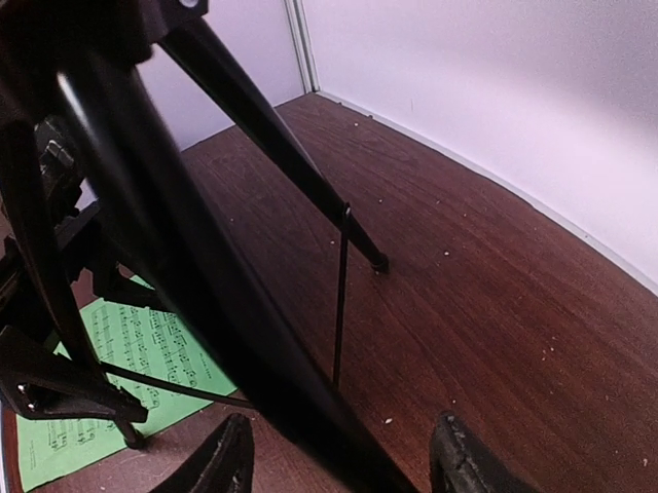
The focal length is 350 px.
From where the picture was taken, the spot at (431, 269) is about 335 millimeters away.
Looking at the spot at (248, 184) and the spot at (510, 355), what sits nearer the lens is the spot at (510, 355).
Going straight from the spot at (431, 269) to the spot at (510, 355) covers 116 millimeters.
The spot at (157, 333) lies at roughly 328 millimeters from the camera.
The scene depth at the spot at (303, 241) is 388 millimeters.
